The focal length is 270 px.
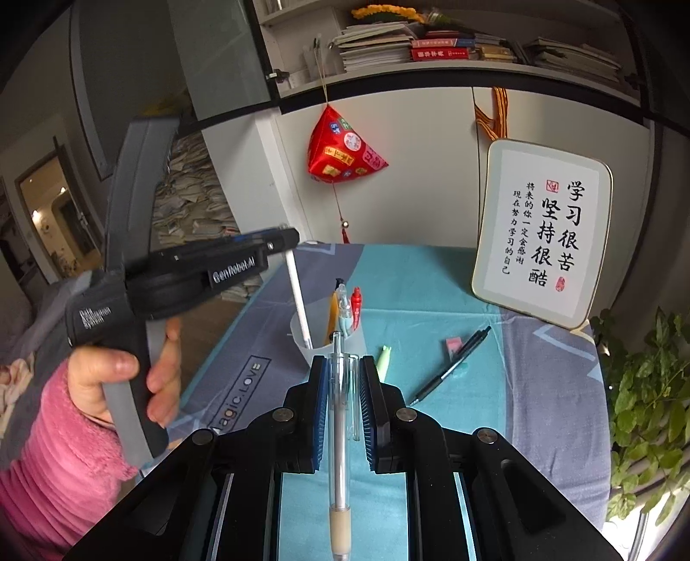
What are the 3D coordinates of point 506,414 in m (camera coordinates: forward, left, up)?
(0.229, -0.179, -0.131)

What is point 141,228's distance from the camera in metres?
0.09

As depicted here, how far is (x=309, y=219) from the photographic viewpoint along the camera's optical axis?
82.3 centimetres

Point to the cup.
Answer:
[328, 341]

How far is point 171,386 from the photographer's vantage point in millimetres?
132

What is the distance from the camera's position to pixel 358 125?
0.56 m

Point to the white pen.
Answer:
(299, 298)

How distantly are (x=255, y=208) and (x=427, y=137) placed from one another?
55.3 centimetres

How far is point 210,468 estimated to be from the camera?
5.4cm

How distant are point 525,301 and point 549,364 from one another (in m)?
0.10

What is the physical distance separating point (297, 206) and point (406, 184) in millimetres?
349

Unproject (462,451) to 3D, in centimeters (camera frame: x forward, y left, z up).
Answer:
(6.5, -3.6, -4.7)

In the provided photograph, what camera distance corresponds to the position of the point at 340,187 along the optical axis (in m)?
0.70

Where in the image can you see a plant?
[643,389]

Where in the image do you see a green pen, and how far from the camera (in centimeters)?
(383, 357), 32.2 centimeters

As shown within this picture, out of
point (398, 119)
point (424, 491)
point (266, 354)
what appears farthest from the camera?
point (398, 119)

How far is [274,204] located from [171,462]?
2.557 feet

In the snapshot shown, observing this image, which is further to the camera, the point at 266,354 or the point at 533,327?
the point at 266,354

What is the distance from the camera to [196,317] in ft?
4.51

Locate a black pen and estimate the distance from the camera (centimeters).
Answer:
[453,367], 28.0 centimeters

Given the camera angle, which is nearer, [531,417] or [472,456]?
[472,456]

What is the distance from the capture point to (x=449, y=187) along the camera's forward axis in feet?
1.92

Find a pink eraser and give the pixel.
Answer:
(455,344)
